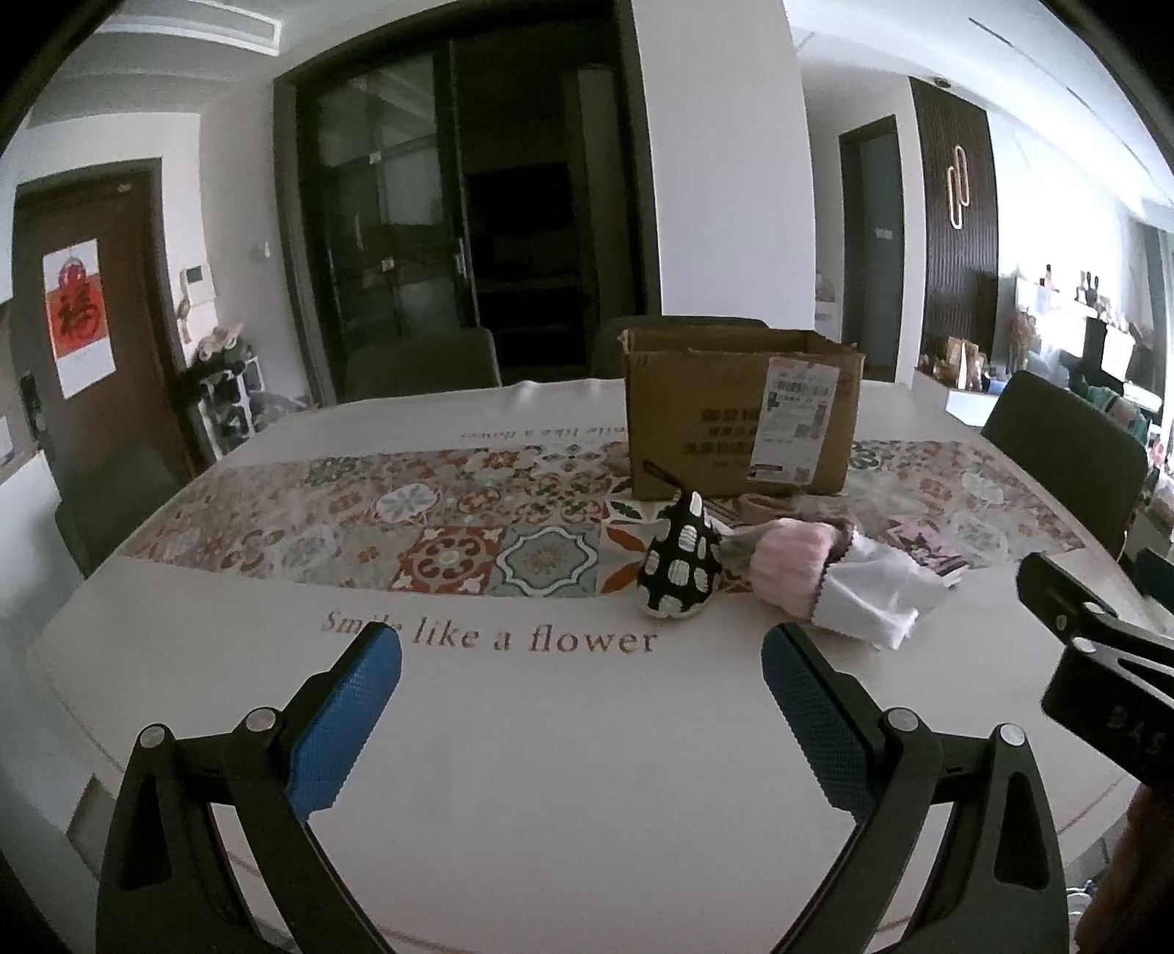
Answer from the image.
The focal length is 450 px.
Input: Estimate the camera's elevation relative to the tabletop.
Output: approx. 245 mm
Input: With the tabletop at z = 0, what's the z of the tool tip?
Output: approx. 148 mm
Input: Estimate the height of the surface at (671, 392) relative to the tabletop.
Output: approx. 117 mm
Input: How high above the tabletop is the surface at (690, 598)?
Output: approx. 21 mm
